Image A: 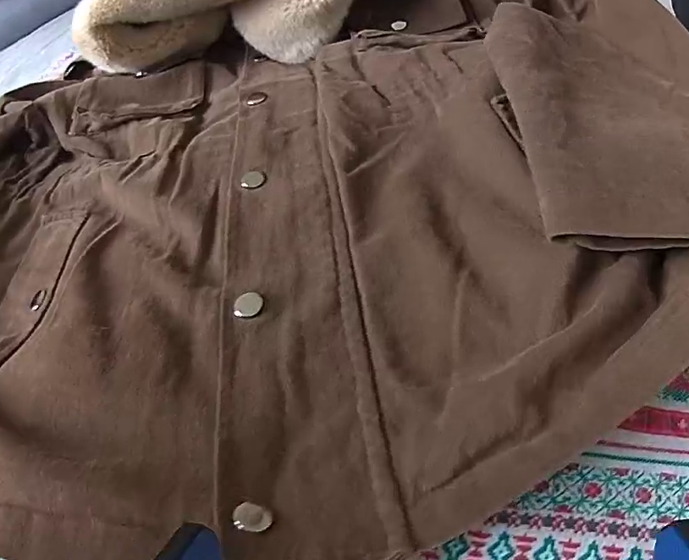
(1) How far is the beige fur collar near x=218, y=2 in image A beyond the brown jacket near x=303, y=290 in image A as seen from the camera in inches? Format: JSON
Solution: {"result_in": 6}
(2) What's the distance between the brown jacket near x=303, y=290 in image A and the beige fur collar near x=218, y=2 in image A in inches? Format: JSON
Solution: {"result_in": 12}
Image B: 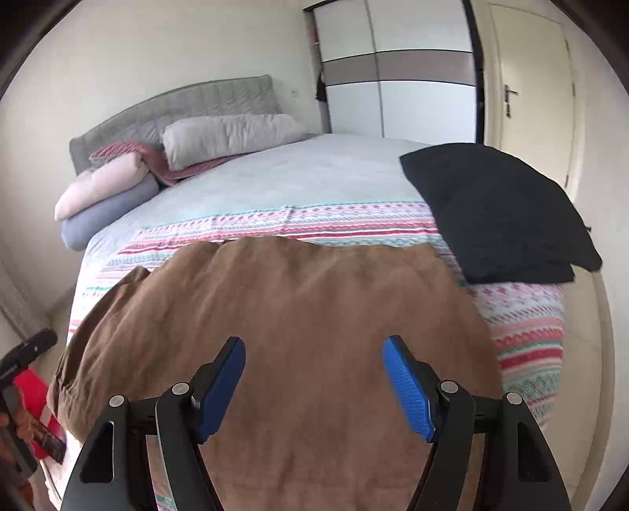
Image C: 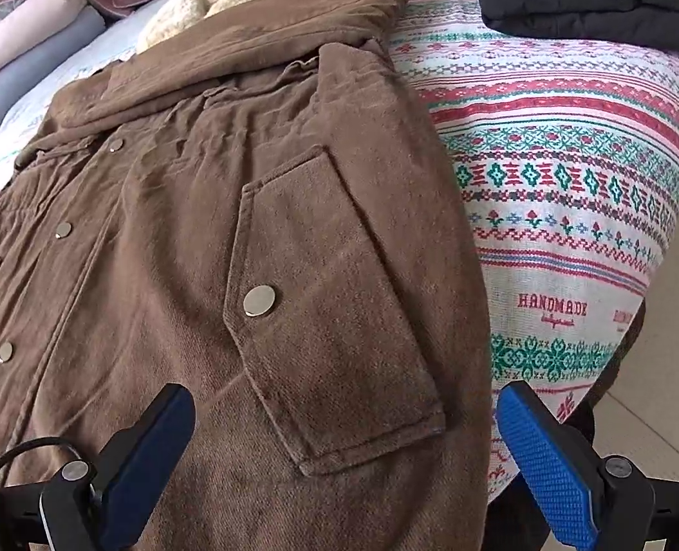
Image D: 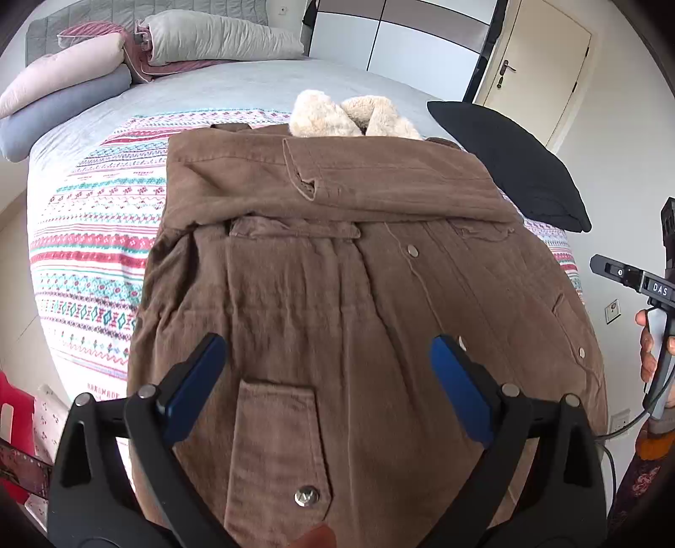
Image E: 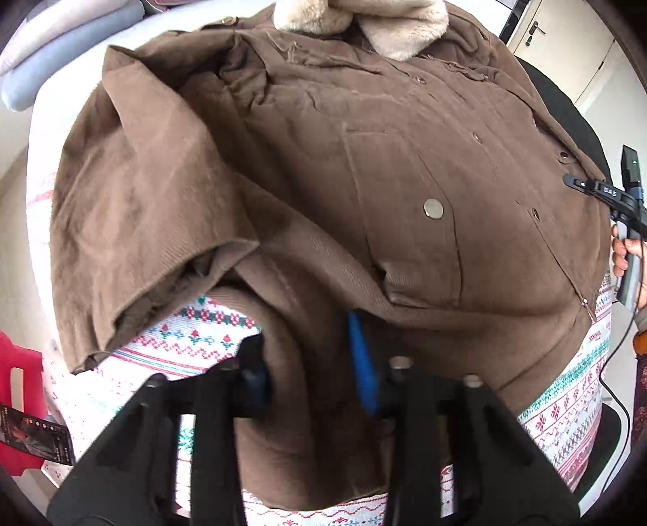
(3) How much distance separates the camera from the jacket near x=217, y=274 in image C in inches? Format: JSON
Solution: {"result_in": 7}
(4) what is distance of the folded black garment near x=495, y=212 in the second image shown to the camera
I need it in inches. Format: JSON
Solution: {"result_in": 14}
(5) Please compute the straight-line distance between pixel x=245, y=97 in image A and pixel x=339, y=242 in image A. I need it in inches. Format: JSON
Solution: {"result_in": 8}
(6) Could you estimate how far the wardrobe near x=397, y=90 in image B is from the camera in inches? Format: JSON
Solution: {"result_in": 66}
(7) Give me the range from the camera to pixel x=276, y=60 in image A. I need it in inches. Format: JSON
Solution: {"result_in": 18}
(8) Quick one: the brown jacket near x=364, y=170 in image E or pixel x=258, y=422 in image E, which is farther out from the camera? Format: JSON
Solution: {"result": "brown jacket near x=364, y=170 in image E"}
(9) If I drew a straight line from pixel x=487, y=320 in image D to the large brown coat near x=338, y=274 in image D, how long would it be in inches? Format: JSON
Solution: {"result_in": 7}
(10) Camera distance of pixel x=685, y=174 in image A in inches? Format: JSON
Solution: {"result_in": 9}
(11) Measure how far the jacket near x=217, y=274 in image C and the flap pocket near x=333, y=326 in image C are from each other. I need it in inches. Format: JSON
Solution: {"result_in": 3}
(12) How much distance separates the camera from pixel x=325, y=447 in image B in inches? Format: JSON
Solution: {"result_in": 6}
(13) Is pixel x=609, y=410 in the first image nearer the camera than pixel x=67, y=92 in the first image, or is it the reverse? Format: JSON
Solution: {"result": "pixel x=609, y=410 in the first image"}
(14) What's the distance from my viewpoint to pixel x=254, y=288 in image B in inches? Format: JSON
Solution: {"result_in": 12}
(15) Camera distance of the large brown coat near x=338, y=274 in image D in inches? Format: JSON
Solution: {"result_in": 9}
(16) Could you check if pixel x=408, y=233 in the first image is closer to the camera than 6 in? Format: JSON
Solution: {"result": false}
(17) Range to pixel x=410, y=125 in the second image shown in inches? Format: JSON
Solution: {"result_in": 71}
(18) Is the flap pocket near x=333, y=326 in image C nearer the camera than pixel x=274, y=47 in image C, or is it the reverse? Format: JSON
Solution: {"result": "flap pocket near x=333, y=326 in image C"}
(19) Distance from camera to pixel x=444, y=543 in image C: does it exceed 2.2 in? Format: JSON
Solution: {"result": true}
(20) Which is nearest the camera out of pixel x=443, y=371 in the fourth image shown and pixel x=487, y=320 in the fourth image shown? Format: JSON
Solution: {"result": "pixel x=443, y=371 in the fourth image shown"}
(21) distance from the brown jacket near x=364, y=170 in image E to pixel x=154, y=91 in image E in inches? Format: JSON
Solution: {"result_in": 5}
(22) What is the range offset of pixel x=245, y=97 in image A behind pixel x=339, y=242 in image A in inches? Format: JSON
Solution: {"result_in": 5}
